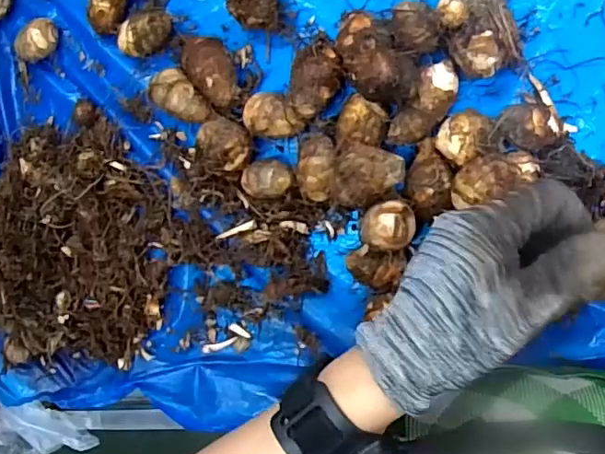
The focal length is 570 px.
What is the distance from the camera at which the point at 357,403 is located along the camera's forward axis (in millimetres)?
241

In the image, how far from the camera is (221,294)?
0.461 m

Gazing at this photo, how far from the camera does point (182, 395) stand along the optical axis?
458 mm

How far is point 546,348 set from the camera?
379 millimetres

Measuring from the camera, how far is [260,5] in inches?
16.24

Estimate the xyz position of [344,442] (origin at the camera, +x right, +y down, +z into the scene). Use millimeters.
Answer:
(16, 97, 245)

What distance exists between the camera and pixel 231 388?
1.459 feet

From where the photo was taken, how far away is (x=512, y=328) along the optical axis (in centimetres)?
22.0

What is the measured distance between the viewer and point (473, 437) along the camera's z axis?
0.280 metres

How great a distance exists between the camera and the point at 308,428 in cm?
24.7
